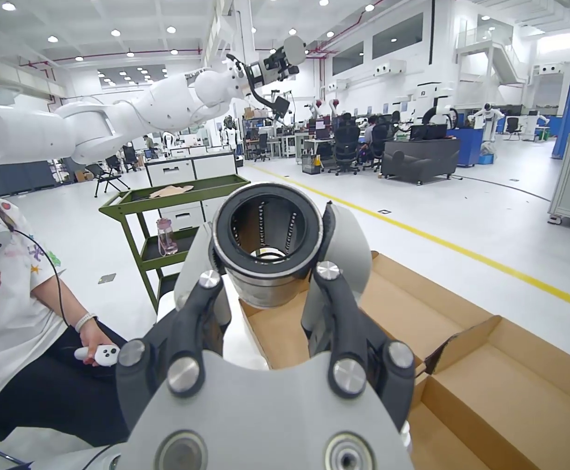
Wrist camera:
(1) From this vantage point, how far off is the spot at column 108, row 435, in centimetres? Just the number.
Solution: 55.4
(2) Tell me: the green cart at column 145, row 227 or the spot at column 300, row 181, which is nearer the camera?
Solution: green cart at column 145, row 227
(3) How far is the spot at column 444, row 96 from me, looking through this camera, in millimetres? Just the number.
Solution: 2853
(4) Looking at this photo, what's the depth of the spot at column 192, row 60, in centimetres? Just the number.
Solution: 564.7
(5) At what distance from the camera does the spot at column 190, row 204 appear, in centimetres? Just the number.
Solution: 197.1
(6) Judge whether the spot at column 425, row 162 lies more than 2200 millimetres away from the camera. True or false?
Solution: True
